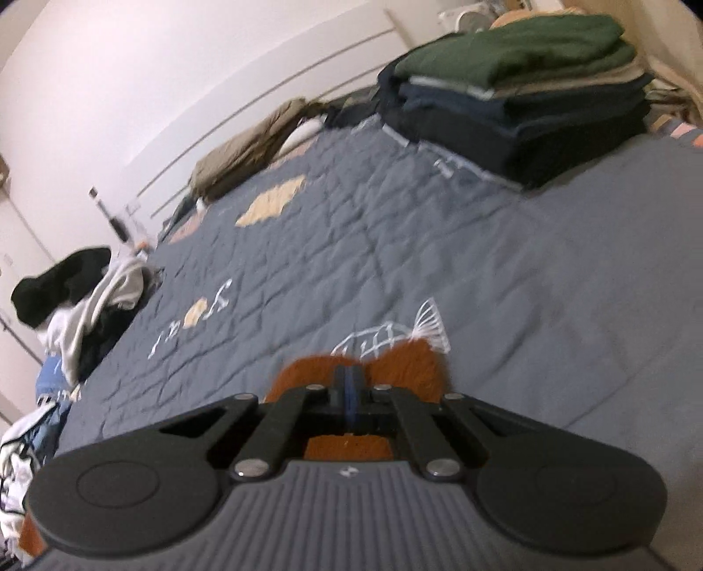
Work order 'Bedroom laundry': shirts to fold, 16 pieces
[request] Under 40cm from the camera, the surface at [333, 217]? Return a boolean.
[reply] False
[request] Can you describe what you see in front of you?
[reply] I'm looking across a bed with a grey quilted cover, with my black gripper at the bottom of the view and something rust-brown just beyond it. A stack of folded clothes sits on the bed at the upper right, and more clothes lie near the white slatted headboard. On the left, dark and light clothes are piled up beside the bed.
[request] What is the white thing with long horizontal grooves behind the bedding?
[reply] It looks like the headboard of the bed.
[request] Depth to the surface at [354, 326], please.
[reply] In this image, the depth of the surface at [354, 326] is roughly 27.3cm.
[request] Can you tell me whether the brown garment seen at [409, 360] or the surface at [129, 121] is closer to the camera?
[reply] Of the brown garment seen at [409, 360] and the surface at [129, 121], the one in front from the camera's view is the brown garment seen at [409, 360].
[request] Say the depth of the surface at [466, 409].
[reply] The range from the camera to the surface at [466, 409] is 8.0cm.
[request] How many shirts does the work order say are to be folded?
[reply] The work order lists 16 shirts to fold.
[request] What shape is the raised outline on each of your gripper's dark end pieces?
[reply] Round, like an oval.
